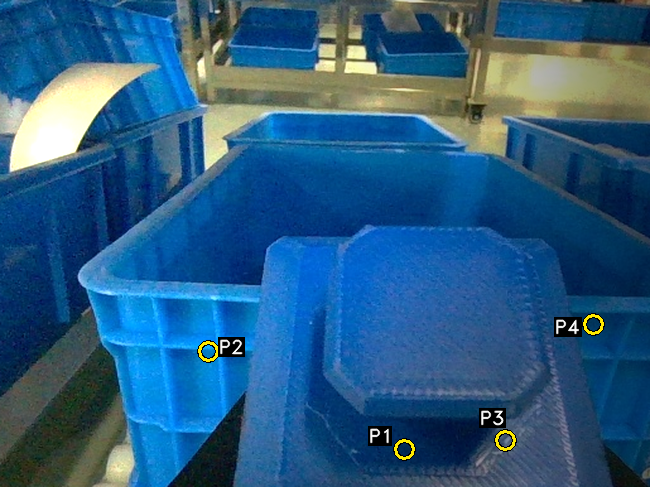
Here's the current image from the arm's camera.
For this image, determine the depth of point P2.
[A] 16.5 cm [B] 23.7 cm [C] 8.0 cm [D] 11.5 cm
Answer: B
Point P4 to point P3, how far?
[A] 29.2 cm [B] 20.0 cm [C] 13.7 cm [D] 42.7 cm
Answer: B
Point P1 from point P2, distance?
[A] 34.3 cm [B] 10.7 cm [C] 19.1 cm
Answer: C
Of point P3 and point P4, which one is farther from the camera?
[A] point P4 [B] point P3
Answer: A
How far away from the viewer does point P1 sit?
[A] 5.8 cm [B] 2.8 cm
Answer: A
